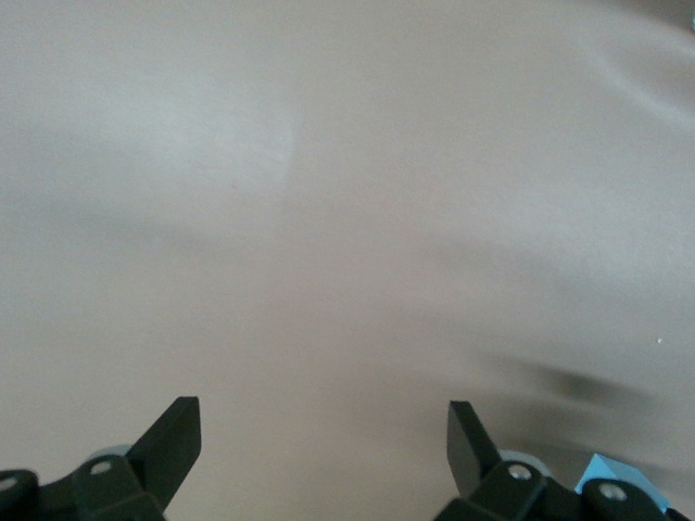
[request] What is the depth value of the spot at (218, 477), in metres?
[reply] 0.566
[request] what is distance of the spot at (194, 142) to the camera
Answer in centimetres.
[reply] 49.5
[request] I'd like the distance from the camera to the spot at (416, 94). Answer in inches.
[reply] 18.6
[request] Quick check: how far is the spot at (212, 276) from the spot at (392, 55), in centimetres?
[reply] 33.3
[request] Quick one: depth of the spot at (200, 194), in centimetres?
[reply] 50.4
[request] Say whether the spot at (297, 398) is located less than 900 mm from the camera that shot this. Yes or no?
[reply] Yes.
